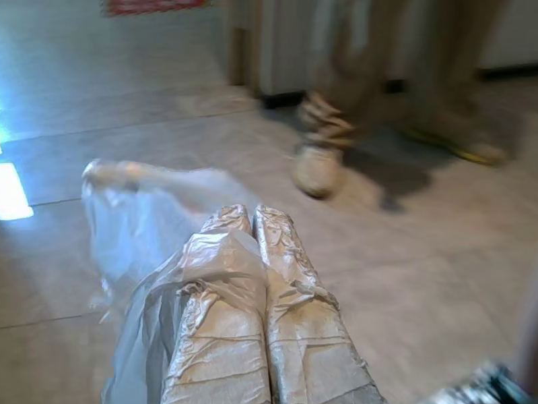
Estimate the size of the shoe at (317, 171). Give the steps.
True size: about 12.5 cm
Edge pixels: (294, 169), (339, 174)
Size in the image = sqrt((339 - 294)^2 + (174 - 169)^2) = 45 px
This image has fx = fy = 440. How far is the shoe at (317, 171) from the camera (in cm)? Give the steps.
Depth = focal length * true size / size in the image = 440 * 12.5 / 45 = 122.2 cm
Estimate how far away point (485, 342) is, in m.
0.854
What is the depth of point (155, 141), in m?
1.432
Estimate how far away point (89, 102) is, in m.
1.646
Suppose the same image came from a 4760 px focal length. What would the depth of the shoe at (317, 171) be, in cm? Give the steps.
Depth = focal length * true size / size in the image = 4760 * 12.5 / 45 = 1322.2 cm
